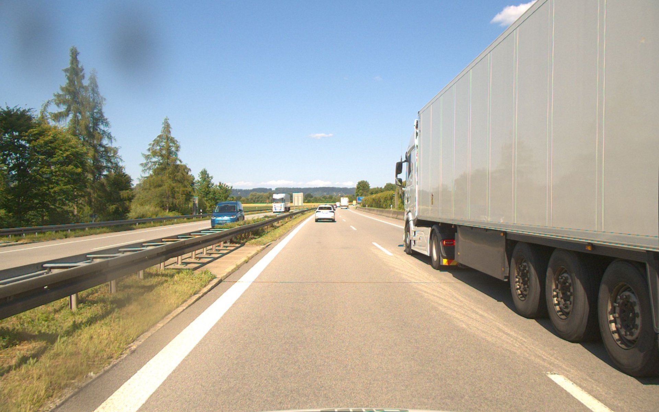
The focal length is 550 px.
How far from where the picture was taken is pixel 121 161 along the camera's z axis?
48.8m

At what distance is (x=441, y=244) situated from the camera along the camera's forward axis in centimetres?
1267

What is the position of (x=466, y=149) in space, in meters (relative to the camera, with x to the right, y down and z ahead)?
(2.51, -0.97, 10.57)

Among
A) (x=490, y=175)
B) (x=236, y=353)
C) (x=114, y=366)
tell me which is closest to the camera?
(x=114, y=366)

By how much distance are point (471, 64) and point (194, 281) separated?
632cm

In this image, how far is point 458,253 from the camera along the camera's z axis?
11913 mm

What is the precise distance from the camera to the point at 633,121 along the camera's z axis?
495 cm

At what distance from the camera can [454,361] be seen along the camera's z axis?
540 centimetres

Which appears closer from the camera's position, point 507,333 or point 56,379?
point 56,379

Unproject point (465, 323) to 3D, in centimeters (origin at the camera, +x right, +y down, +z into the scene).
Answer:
(169, 149, 715)

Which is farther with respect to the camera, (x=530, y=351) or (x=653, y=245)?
(x=530, y=351)

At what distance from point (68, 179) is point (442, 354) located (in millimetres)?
34715

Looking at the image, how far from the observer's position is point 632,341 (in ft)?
17.0

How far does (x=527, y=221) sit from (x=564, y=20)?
8.05 ft

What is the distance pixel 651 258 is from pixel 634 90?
4.65 ft

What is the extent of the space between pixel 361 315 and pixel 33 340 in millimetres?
3966

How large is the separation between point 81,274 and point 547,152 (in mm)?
5816

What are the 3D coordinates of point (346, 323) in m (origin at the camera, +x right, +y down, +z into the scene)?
(0.15, 1.47, 7.06)

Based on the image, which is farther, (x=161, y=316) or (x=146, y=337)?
(x=161, y=316)

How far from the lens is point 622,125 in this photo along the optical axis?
5.14 m

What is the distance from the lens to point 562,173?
6.31m

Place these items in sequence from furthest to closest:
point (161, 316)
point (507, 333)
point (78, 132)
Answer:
point (78, 132), point (161, 316), point (507, 333)

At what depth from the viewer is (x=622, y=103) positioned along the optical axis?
5.14 metres
